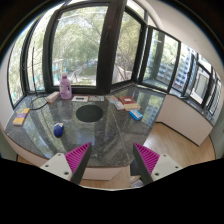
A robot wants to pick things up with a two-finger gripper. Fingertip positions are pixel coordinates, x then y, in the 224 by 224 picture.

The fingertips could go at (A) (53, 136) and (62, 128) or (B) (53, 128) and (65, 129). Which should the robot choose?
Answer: B

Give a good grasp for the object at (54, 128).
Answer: [[53, 130], [64, 130]]

